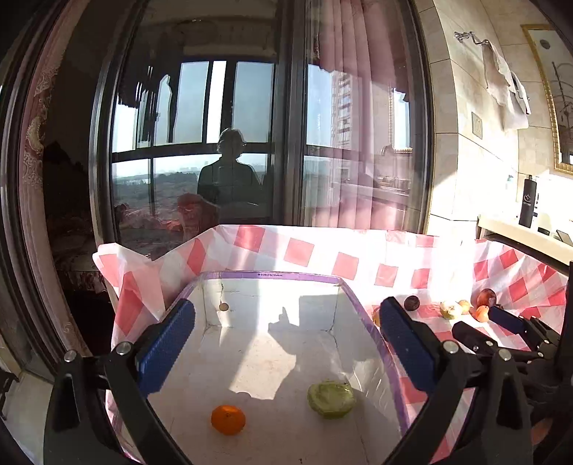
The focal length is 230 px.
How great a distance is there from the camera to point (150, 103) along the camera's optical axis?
47.2 centimetres

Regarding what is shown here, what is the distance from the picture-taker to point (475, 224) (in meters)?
0.663

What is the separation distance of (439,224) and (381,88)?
0.527 m

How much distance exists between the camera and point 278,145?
1.707 ft

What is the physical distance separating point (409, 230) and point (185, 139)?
2.692 ft

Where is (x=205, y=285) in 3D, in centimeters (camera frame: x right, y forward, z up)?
(-13.6, 35.6, -8.8)

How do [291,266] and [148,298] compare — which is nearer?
[148,298]

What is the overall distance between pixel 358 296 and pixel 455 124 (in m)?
0.646

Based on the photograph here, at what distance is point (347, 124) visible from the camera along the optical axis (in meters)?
0.668

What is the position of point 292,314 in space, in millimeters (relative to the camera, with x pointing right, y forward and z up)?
(11, 386, -146)

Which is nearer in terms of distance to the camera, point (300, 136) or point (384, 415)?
point (384, 415)

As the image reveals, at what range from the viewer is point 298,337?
14.80 inches

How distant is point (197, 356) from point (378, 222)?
732 millimetres

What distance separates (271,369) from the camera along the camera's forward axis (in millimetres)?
299

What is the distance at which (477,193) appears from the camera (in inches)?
24.61

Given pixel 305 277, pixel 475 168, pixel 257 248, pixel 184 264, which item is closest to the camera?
pixel 184 264

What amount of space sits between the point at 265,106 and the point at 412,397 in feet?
2.242

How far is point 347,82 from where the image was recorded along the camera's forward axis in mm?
616

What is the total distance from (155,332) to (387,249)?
0.503 meters

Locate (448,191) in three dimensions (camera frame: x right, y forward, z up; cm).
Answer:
(54.6, 60.7, 14.1)

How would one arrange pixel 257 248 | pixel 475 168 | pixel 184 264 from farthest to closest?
pixel 475 168, pixel 257 248, pixel 184 264

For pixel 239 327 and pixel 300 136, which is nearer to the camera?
pixel 239 327

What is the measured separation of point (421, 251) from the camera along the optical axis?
0.488m
